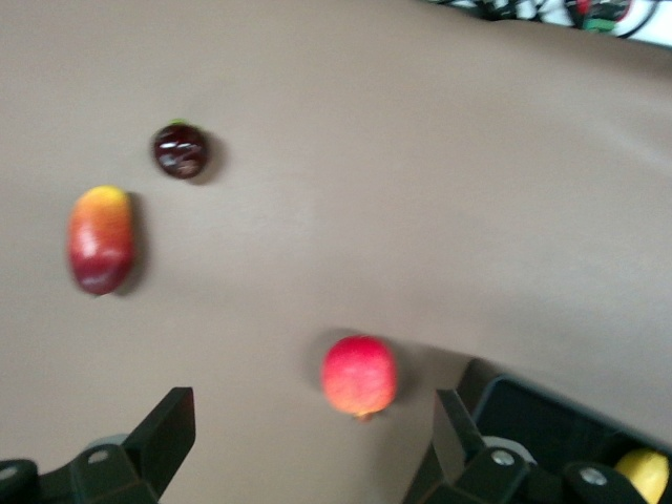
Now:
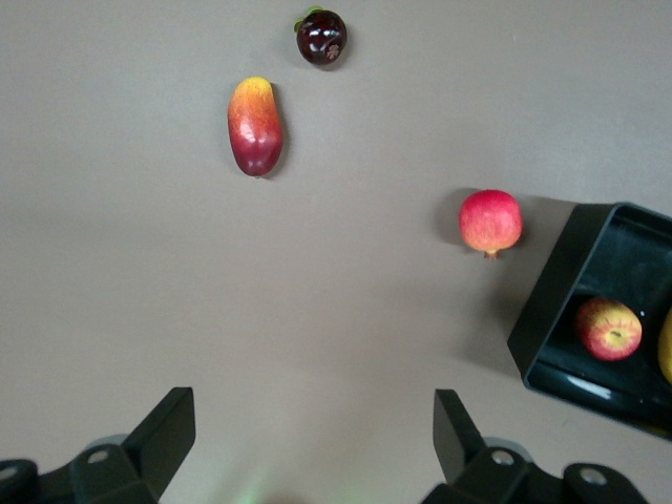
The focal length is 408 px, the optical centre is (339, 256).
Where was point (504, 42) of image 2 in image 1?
[387, 170]
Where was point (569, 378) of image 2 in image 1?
out of view
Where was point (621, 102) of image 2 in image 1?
[517, 245]
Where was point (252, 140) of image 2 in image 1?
[89, 255]
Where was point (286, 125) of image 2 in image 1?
[145, 238]
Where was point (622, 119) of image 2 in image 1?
[519, 264]
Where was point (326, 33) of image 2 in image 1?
[181, 146]
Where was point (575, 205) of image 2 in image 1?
[471, 359]
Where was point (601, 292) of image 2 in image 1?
hidden
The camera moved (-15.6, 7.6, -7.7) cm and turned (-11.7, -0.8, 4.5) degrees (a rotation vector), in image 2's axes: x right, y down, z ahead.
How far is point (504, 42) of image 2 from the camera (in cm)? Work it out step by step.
Same point in image 1: (387, 170)
Lens distortion: small
Corrected for the turn = (387, 170) rotated by (11.7, 0.8, -4.5) degrees = (385, 73)
Shift in x = 385 − 504 = -119 px
Pixels from centre = 385 − 339 = 46 px
Depth = (focal length × move right − pixels from centre × move ahead) ÷ shift = (408 × (-15.6) − 46 × (-7.7)) ÷ (-119) = (-6364.8 − (-354.2)) ÷ (-119) = -6010.6 ÷ (-119) = 50.5 cm
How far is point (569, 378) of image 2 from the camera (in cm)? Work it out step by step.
Same point in image 1: out of view, so can't triangulate
Depth by eye ≈ 58.6 cm
